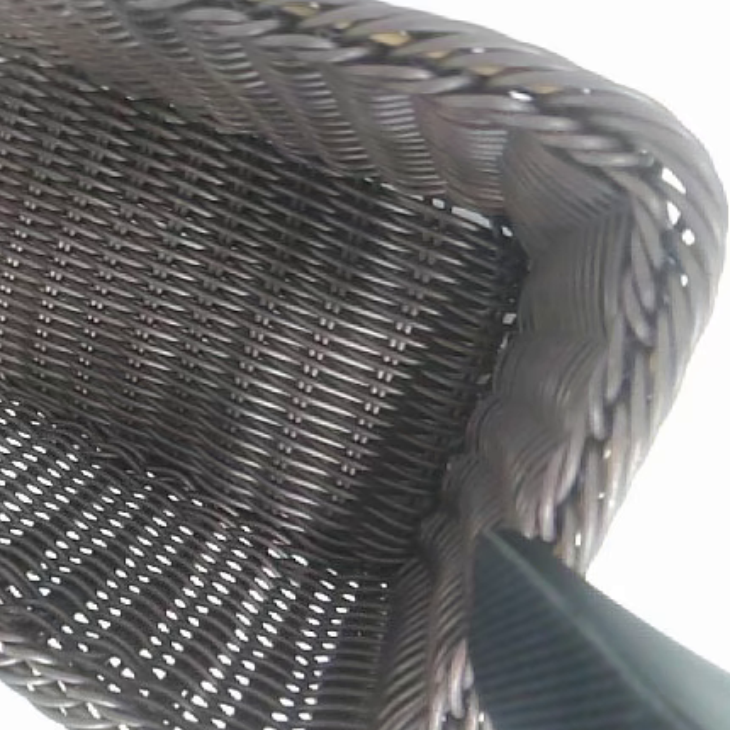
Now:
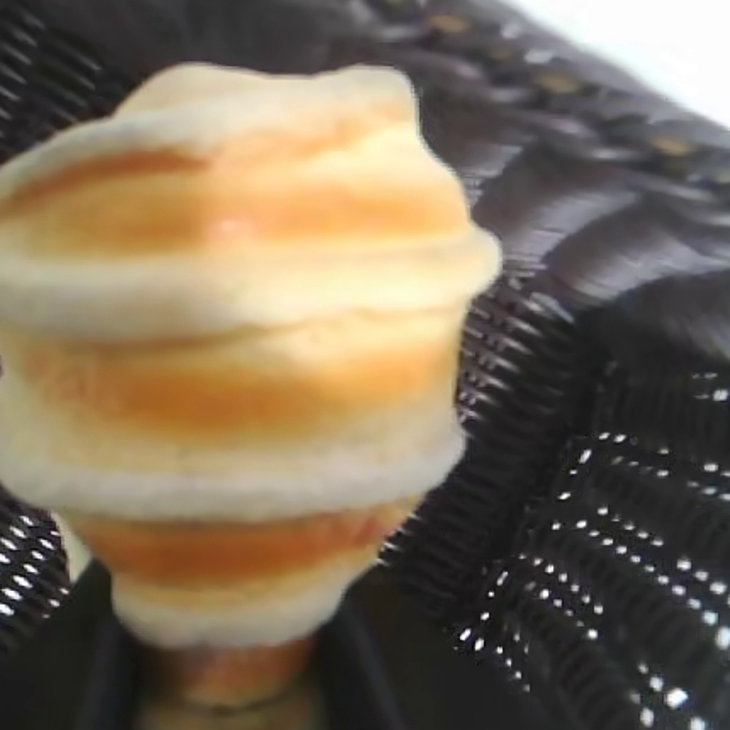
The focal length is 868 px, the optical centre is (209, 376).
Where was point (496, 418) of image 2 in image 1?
[438, 321]
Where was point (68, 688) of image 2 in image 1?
on the gripper
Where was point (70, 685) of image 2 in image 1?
on the gripper
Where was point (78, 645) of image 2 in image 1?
on the gripper
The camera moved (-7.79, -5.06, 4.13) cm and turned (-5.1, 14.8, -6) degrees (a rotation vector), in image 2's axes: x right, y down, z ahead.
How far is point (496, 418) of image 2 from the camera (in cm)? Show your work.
Same point in image 1: (438, 321)
Lens distortion: small
With the camera's turn undone = (438, 321) rotated by (5.1, -14.8, 6) degrees = (218, 258)
Parallax in x = 218 - 496 = -278 px
Pixels from centre = 218 - 209 = 9 px
Depth = (focal length × move right - pixels from centre × move ahead) / parallax = (868 × (-7.79) - 9 × 4.13) / (-278) = (-6761.72 - 37.17) / (-278) = -6798.89 / (-278) = 24.5 cm
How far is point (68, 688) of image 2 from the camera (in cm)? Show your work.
Same point in image 1: it moves with the camera, so can't triangulate
Depth by eye ≈ 8.2 cm
